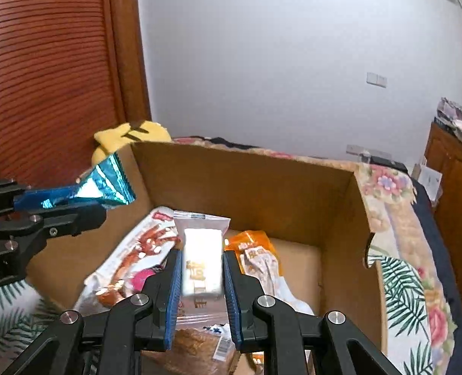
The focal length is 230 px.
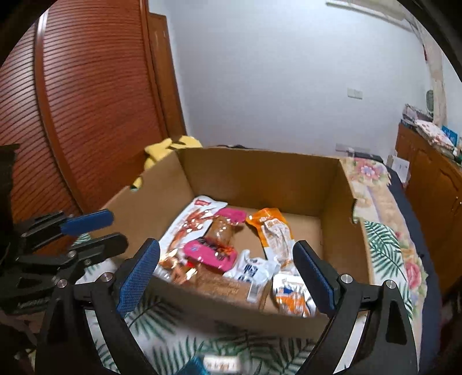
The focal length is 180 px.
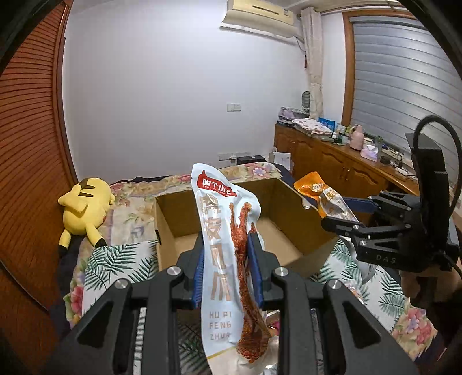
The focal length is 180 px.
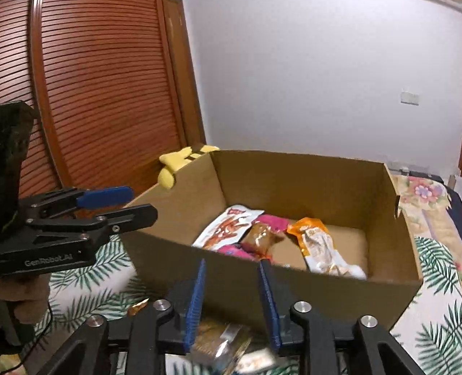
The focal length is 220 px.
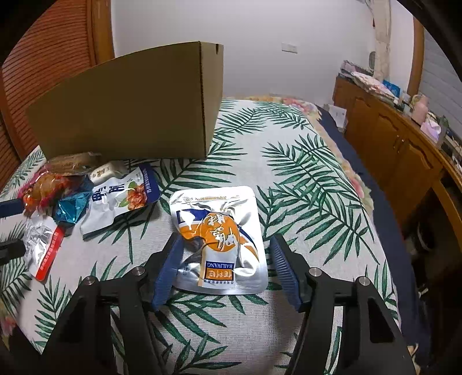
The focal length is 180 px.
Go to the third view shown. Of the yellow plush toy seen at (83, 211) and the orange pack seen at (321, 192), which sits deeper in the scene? the yellow plush toy
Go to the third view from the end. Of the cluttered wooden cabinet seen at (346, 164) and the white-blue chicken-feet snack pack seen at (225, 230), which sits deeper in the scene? the cluttered wooden cabinet
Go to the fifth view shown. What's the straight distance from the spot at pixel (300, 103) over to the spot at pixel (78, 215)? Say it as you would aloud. one hundred twenty-nine centimetres
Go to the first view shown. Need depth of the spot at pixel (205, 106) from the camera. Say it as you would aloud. one hundred ninety-five centimetres
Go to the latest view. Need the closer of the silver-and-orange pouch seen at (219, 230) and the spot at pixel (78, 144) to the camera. the silver-and-orange pouch seen at (219, 230)
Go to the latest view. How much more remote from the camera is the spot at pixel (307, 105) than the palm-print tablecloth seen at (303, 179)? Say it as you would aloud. eighty-six centimetres
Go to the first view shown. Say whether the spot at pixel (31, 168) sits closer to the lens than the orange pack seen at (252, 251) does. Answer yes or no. no
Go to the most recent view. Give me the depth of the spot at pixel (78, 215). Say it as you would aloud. thirteen centimetres
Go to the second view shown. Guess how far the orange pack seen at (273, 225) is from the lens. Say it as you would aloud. twenty-eight centimetres
